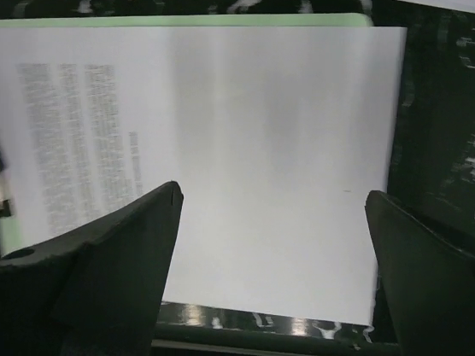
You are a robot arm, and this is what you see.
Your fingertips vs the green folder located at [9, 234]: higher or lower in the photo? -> higher
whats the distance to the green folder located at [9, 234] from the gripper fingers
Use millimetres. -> 291 millimetres
